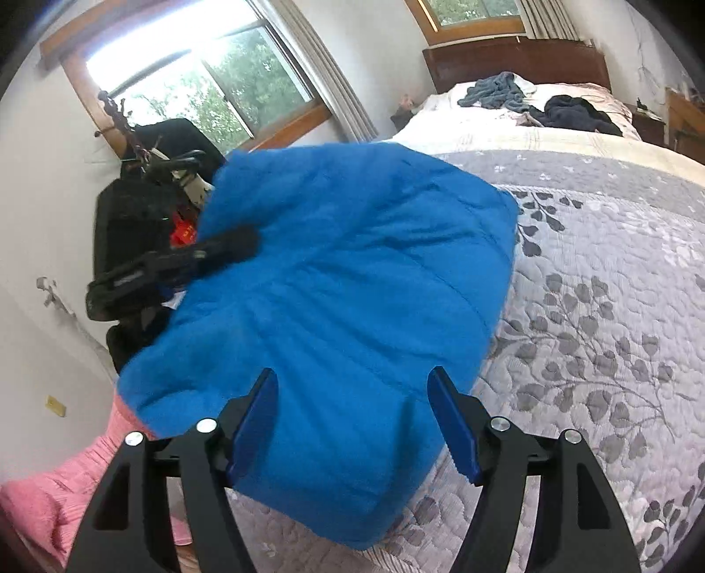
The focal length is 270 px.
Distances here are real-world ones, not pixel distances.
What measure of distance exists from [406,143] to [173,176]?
1049 millimetres

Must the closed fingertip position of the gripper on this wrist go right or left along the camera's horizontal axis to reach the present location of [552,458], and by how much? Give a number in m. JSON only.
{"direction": "right", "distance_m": 0.057}

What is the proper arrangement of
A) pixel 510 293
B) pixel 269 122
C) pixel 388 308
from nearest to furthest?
pixel 388 308 < pixel 510 293 < pixel 269 122

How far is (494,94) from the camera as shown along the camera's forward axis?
1.427 meters

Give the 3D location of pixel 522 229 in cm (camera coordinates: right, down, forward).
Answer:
(22.9, -9.7, 30.5)

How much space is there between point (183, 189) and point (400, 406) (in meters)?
1.384

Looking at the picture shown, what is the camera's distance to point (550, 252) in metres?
0.264

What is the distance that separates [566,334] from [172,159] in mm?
1407

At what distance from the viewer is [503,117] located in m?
1.285

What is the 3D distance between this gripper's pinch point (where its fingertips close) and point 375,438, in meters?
0.036

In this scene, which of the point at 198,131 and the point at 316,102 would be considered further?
the point at 316,102

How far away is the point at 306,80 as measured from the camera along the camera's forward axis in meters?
1.695

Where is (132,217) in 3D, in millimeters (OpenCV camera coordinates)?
(-164, -63, 146)

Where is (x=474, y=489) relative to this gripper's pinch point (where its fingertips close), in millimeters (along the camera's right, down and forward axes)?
(100, 118, 39)

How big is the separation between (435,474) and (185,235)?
4.512 ft

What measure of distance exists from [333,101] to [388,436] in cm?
231.5

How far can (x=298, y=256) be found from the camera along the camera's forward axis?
0.517 ft

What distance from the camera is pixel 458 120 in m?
1.478

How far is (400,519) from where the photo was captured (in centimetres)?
17.8

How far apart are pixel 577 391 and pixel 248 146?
79.45 inches

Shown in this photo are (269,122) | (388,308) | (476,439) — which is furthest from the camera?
(269,122)

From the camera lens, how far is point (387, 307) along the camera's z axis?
0.454 feet

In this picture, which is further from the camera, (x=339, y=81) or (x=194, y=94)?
(x=339, y=81)

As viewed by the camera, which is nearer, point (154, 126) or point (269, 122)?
point (154, 126)

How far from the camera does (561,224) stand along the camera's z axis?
27.6 centimetres

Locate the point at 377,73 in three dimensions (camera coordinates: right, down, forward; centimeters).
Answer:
(26.0, -241.1, 210.9)

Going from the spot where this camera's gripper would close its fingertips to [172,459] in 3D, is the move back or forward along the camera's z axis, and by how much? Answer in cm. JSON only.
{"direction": "back", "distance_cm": 7.1}
